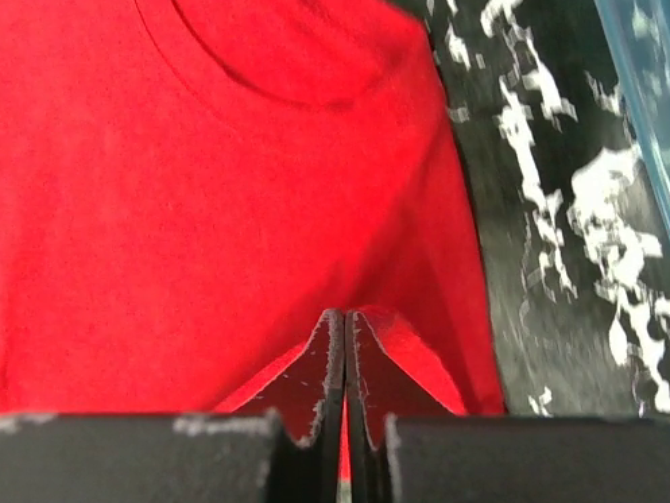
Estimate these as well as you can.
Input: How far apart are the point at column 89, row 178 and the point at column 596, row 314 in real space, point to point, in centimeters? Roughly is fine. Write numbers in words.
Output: twenty-seven centimetres
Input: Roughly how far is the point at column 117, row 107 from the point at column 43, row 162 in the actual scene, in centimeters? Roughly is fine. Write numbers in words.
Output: seven centimetres
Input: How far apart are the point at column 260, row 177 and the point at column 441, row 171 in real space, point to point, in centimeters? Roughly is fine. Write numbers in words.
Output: nine centimetres
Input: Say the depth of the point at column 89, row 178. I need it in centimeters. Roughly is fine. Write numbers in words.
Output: thirty centimetres
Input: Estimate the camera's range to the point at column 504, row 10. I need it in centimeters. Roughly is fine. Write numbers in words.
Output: twenty centimetres
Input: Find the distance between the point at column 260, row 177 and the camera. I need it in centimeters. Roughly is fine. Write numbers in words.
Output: twenty-six centimetres
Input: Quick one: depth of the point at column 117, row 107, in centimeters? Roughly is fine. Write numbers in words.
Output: twenty-eight centimetres
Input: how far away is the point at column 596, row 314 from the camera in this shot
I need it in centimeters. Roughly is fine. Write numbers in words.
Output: twenty-one centimetres
